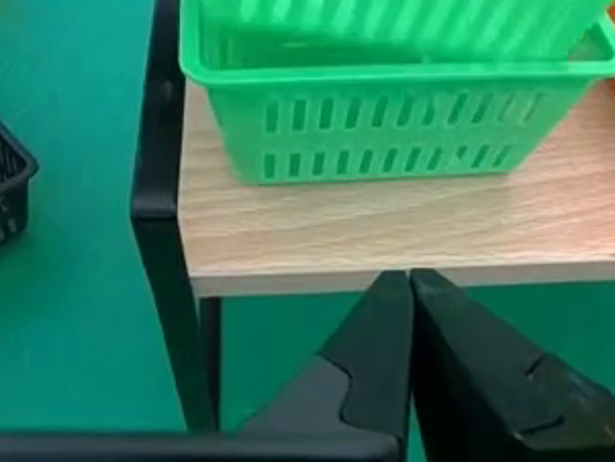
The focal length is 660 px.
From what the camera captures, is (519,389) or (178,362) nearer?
(519,389)

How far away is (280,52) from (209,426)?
6.62 inches

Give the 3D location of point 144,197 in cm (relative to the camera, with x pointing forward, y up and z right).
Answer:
(15.6, 0.8, -3.8)

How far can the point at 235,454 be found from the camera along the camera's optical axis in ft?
0.117

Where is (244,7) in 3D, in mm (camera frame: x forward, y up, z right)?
(146, 50, -14)

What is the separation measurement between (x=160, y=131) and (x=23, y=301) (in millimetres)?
207

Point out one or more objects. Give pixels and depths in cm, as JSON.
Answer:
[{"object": "light-wood shelf", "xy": [544, 236], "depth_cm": 19.6}]

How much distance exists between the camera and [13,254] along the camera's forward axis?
0.352m

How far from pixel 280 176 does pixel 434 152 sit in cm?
4.5

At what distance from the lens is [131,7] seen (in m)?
0.477

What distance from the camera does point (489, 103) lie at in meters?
0.167

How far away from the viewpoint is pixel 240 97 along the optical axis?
0.156m

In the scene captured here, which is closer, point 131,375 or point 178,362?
point 178,362

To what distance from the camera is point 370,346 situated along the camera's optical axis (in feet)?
0.251

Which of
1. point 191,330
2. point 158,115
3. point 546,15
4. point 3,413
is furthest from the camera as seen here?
point 3,413

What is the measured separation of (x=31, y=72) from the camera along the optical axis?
0.431m

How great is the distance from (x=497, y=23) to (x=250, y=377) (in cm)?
21.9

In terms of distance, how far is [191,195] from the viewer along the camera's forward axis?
0.197 m
